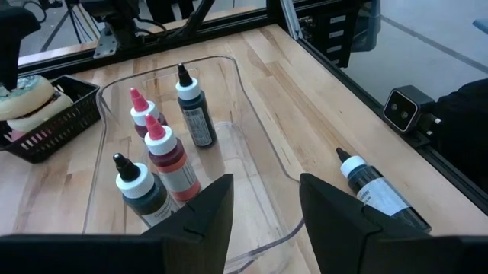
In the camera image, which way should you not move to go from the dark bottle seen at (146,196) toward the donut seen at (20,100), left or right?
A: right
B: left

A

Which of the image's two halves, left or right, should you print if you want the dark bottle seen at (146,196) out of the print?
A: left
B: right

B

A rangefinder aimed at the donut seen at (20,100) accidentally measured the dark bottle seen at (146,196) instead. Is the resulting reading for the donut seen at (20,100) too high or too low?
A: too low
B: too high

A

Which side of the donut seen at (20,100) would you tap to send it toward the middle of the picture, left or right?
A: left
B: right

A

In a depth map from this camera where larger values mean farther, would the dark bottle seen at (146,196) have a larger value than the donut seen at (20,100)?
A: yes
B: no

B

